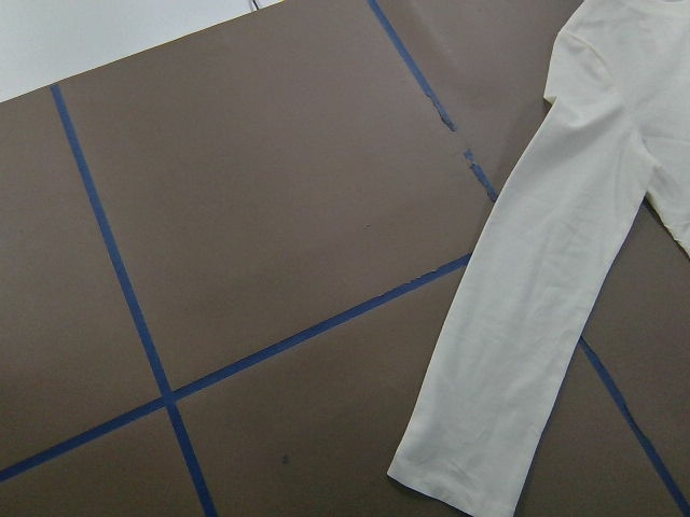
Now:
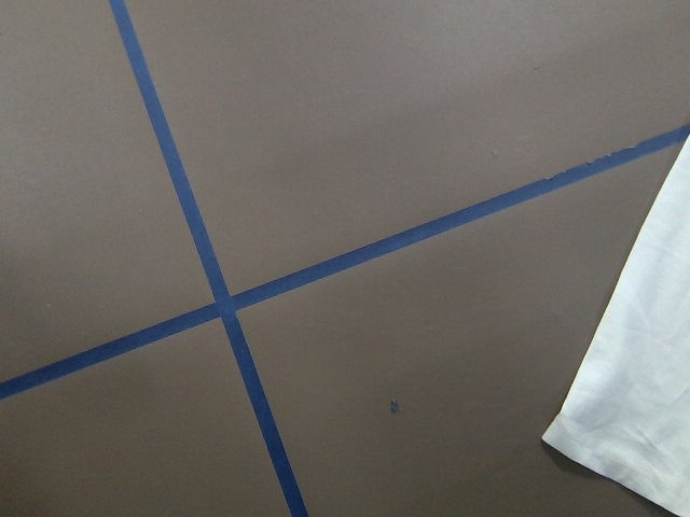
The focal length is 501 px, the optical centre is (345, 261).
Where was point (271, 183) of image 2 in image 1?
[198, 314]
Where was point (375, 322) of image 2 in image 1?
[270, 401]
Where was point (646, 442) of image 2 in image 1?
[459, 470]
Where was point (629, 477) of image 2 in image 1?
[449, 497]
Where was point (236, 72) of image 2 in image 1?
[174, 244]
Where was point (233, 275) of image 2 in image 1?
[174, 376]
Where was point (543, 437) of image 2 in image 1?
[388, 473]
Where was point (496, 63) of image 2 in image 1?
[342, 225]
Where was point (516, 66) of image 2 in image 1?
[356, 225]
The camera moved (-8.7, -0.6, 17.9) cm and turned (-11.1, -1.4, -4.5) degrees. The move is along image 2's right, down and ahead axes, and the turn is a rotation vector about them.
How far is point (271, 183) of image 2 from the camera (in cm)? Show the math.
Match in image 1: (198, 314)
Lens distortion: small
Corrected for the turn = (198, 314) rotated by (11.1, 1.4, 4.5) degrees = (211, 206)
Parallax in x = 211 - 271 = -60 px
Pixels from centre = 211 - 345 = -134 px
Depth = (focal length * move right - pixels from centre * move ahead) / parallax = (501 * (-8.7) - (-134) * 17.9) / (-60) = (-4358.7 - (-2398.6)) / (-60) = -1960.1 / (-60) = 32.7 cm
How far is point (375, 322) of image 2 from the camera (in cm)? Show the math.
Match in image 1: (270, 401)
Lens distortion: small
Corrected for the turn = (270, 401) rotated by (11.1, 1.4, 4.5) degrees = (278, 295)
Parallax in x = 278 - 375 = -97 px
Pixels from centre = 278 - 345 = -67 px
Depth = (focal length * move right - pixels from centre * move ahead) / parallax = (501 * (-8.7) - (-67) * 17.9) / (-97) = (-4358.7 - (-1199.3)) / (-97) = -3159.4 / (-97) = 32.6 cm
